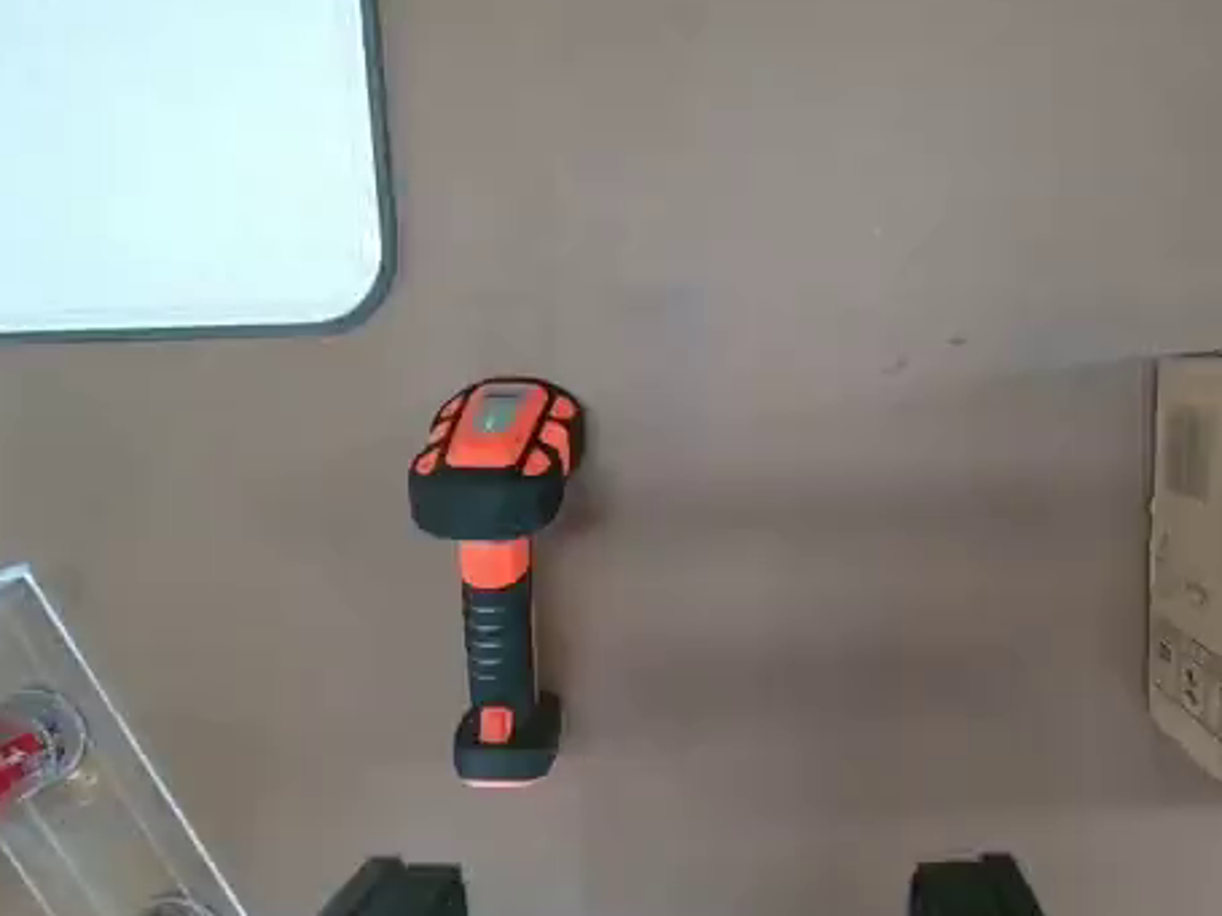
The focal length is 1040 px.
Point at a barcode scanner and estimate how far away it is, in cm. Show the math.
Location: (503, 447)
Edge pixels: (469, 782), (504, 378)
Size in pixels = sqrt((504 - 469)**2 + (782 - 378)**2) = 406 px
Physical size ~ 20.1 cm
Depth = focal length * physical size / size in pixels = 1040 * 20.1 / 406 = 51.5 cm
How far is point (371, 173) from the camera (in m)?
0.52
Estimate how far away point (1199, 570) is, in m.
0.50
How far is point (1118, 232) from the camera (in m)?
0.53
